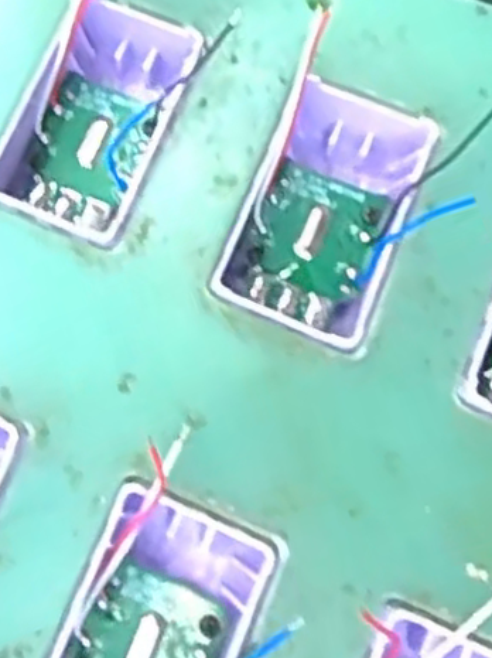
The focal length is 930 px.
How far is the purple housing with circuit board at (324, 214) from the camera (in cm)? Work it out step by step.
Opposite edges: (372, 99), (281, 325)
Physical size ≈ 3.1 cm
Apparent size = sqrt((372 - 281)^2 + (325 - 99)^2) = 244 px
Distance from the camera = focal length * physical size / apparent size = 930 * 3.1 / 244 = 11.8 cm
